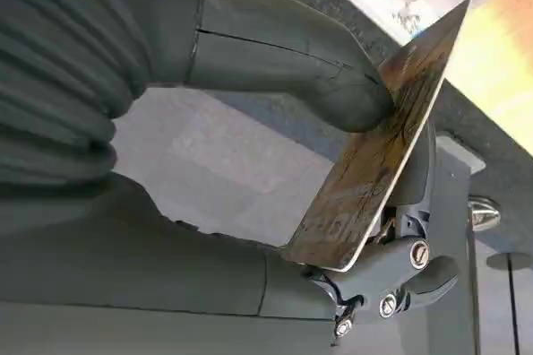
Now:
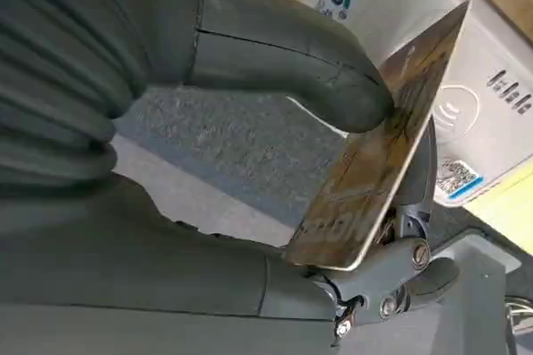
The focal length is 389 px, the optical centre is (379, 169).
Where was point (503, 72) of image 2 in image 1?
out of view
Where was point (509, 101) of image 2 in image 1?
out of view
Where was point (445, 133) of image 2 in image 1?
out of view
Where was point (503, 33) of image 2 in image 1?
out of view
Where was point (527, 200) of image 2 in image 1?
[479, 54]
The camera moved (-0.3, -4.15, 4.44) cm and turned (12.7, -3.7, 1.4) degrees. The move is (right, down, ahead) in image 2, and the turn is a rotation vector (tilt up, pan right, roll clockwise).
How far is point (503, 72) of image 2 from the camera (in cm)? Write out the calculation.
Same point in image 1: out of view, so can't triangulate
Depth by eye ≈ 15.6 cm
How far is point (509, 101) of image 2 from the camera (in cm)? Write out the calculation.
Same point in image 1: out of view, so can't triangulate
Depth by eye ≈ 16.5 cm
